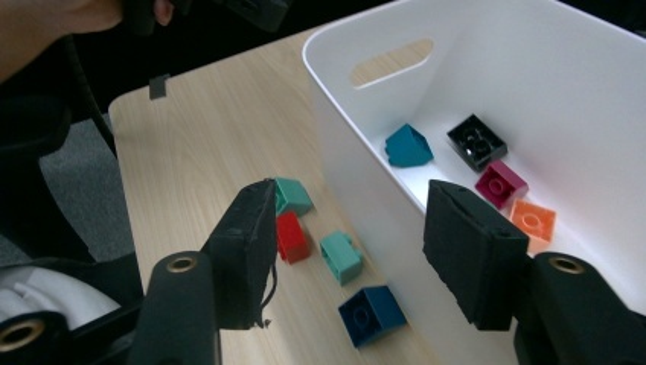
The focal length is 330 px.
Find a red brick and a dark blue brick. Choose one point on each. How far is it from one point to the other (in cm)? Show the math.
Red brick: at (293, 238), depth ~ 26.4 cm
Dark blue brick: at (372, 315), depth ~ 23.4 cm
Difference across the image ~ 7.7 cm
Depth difference = 26.4 - 23.4 = 3.0 cm
Distance = sqrt(difference across the image**2 + depth difference**2) = sqrt(7.7**2 + 3.0**2) = 8.3 cm
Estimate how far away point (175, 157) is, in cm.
36.8
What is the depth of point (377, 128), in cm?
32.7
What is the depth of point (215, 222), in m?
0.314
